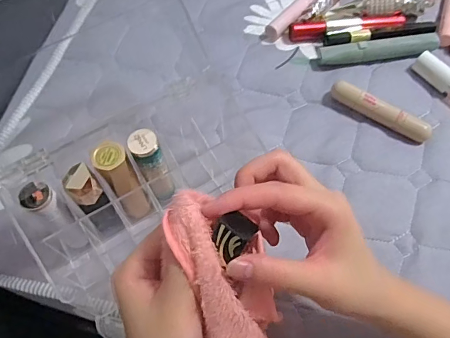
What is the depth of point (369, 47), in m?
0.41
